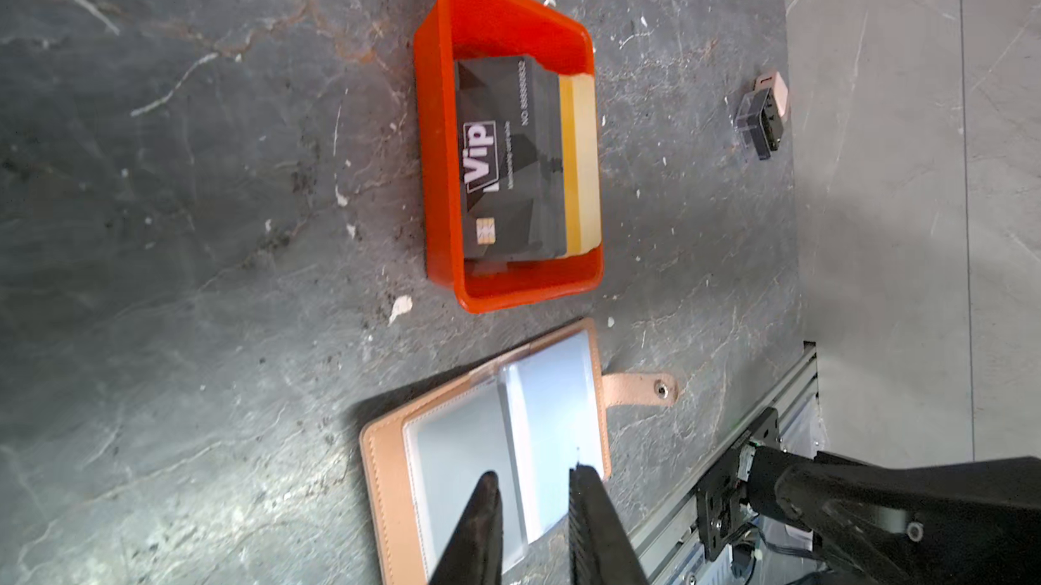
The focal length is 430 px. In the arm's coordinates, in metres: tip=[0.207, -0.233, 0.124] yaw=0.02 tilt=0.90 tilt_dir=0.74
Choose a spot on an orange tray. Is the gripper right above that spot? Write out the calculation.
Orange tray: pixel (439, 171)
Spot straight below the gripper: (343, 403)
Error right in the image ≈ 0.025 m
Error up in the image ≈ 0.091 m
Image right, in the arm's axes = (cos(yaw), sin(yaw)) = (cos(0.02), sin(0.02)) = (1.000, 0.020)
Image up, in the arm's axes = (-sin(yaw), cos(yaw)) = (-0.020, 1.000)
Move = error right × image right + error up × image up = 0.025 × (1.000, 0.020) + 0.091 × (-0.020, 1.000) = (0.023, 0.091) m
Target = tip + move = (0.207, -0.233) + (0.023, 0.091) = (0.230, -0.142) m
Length of the move = √(0.023² + 0.091²) = 0.094 m
Lined up (within 0.02 m)? 0.094 ≥ 0.02, so no
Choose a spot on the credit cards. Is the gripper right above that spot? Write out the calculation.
Credit cards: pixel (510, 158)
Spot straight below the gripper: (343, 403)
Error right in the image ≈ 0.059 m
Error up in the image ≈ 0.102 m
Image right, in the arm's axes = (cos(yaw), sin(yaw)) = (cos(0.02), sin(0.02)) = (1.000, 0.020)
Image up, in the arm's axes = (-sin(yaw), cos(yaw)) = (-0.020, 1.000)
Move = error right × image right + error up × image up = 0.059 × (1.000, 0.020) + 0.102 × (-0.020, 1.000) = (0.057, 0.103) m
Target = tip + move = (0.207, -0.233) + (0.057, 0.103) = (0.264, -0.130) m
Length of the move = √(0.057² + 0.103²) = 0.118 m
Lined up (within 0.02 m)? 0.118 ≥ 0.02, so no
